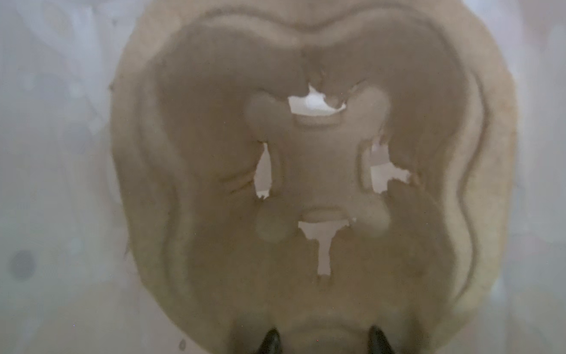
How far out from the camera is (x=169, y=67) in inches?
3.39

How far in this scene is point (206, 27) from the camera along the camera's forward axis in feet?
0.261

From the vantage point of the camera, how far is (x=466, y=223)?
7.9cm

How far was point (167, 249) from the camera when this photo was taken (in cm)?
9.5

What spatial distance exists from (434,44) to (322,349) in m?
0.098

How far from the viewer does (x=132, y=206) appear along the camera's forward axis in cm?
9.0

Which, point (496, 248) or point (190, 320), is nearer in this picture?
point (496, 248)

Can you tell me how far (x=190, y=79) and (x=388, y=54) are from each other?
60 mm

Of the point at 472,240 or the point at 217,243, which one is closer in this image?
the point at 472,240

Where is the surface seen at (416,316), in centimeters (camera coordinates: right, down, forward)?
(4.6, 4.5, 9.3)

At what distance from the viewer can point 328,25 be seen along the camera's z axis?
7.5cm

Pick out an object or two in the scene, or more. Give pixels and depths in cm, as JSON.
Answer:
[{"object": "pulp tray", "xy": [312, 40], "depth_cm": 7.9}]

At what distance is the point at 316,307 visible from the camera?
10.4cm

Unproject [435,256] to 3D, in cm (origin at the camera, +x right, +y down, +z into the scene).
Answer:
(5.2, 2.5, 9.2)

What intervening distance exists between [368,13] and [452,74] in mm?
28

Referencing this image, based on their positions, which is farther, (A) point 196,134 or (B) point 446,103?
(A) point 196,134

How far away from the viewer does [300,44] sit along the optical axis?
0.264 feet
